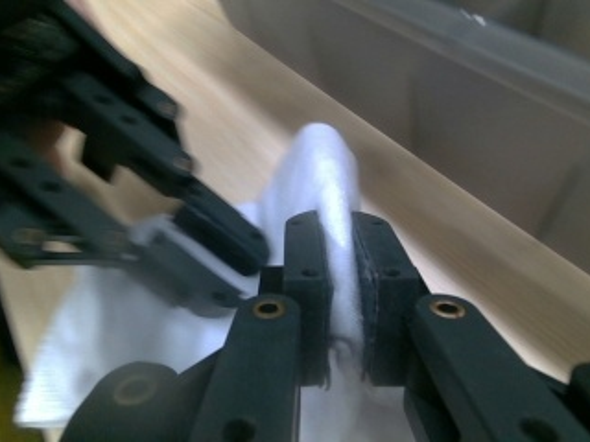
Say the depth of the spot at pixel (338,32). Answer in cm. Relative to the camera, the spot at pixel (338,32) sits at a depth of 15.2 centimeters.
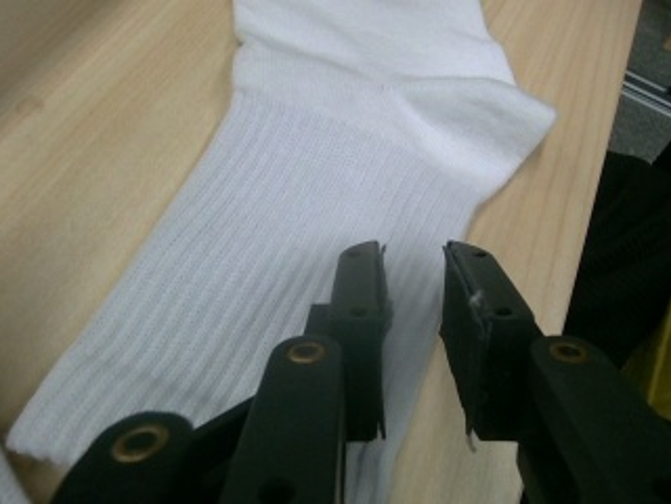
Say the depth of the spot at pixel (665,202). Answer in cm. Relative to the camera, the spot at pixel (665,202) sits at a depth of 20.0 centimeters.
